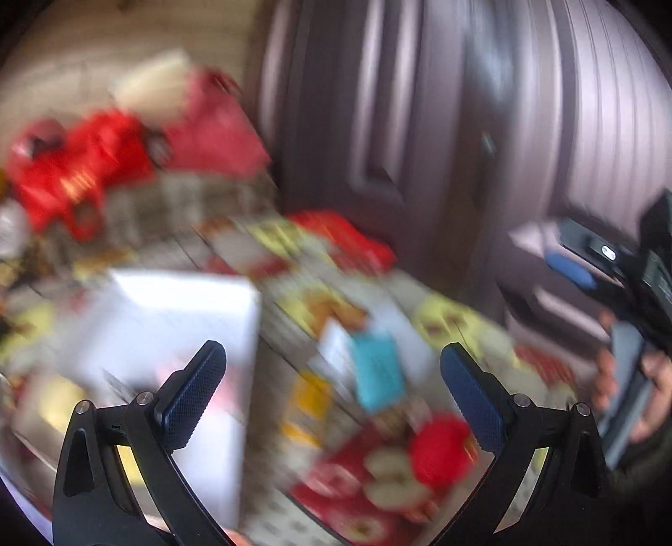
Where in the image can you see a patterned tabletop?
(294,517)

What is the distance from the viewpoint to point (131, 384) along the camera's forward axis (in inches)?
8.02

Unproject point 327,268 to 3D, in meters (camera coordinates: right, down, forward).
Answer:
(-0.008, -0.012, 0.487)

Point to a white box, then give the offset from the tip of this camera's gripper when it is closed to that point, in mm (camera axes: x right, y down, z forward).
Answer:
(168, 328), offset (-220, 37, 162)

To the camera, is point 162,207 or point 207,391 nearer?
point 207,391

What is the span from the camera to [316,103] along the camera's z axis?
709 millimetres

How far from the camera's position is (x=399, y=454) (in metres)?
0.197

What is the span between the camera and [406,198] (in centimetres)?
70.1

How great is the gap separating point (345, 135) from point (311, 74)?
0.245 m

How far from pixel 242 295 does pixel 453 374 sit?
0.302 meters

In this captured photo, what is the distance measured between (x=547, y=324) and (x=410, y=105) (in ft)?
2.292

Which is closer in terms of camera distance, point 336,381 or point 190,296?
point 336,381

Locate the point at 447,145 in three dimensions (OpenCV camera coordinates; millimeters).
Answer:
(294, -329, 549)

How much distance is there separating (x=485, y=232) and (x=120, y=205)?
847 mm

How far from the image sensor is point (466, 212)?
1.535 feet

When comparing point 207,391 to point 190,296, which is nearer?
point 207,391

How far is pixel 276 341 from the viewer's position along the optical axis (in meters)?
0.319

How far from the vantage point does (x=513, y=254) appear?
0.521 metres

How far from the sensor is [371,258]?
765 mm
